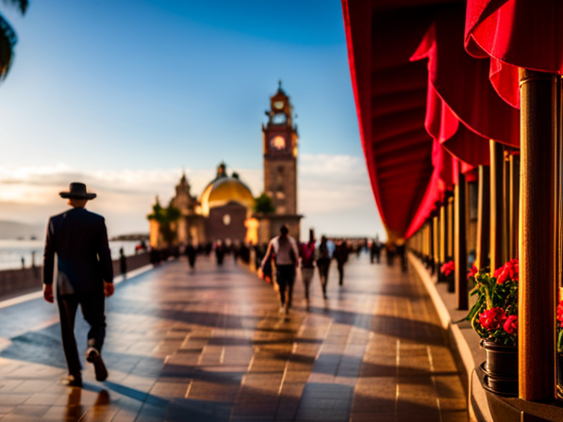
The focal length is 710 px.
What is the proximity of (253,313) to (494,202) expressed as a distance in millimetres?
5641

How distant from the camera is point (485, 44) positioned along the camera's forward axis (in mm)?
3324

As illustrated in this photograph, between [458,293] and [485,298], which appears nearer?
[485,298]

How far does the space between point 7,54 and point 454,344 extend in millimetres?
8611

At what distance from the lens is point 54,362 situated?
6.86m

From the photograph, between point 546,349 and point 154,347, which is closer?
point 546,349

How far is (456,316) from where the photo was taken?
8.09 meters

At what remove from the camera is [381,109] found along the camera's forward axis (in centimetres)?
912

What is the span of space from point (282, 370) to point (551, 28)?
4047mm

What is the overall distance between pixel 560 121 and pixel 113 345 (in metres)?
5.97

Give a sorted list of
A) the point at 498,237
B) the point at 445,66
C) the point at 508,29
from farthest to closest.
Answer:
the point at 498,237
the point at 445,66
the point at 508,29

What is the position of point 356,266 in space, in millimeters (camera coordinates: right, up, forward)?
(3624, -2653, 34206)

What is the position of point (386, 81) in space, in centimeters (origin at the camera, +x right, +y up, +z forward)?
(115, 143, 785)

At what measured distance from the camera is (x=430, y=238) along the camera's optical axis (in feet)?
72.5

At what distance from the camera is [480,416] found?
400cm

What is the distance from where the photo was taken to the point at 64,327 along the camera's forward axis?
5789 mm

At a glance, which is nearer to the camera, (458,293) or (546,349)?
(546,349)

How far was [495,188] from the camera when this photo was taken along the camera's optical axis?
657 centimetres

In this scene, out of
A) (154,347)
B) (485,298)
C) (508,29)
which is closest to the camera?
(508,29)

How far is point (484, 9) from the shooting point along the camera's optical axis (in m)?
2.93

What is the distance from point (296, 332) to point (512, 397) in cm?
546

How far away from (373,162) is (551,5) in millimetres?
7321

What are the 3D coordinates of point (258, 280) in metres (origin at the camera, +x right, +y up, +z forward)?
(-0.69, -2.10, 21.52)
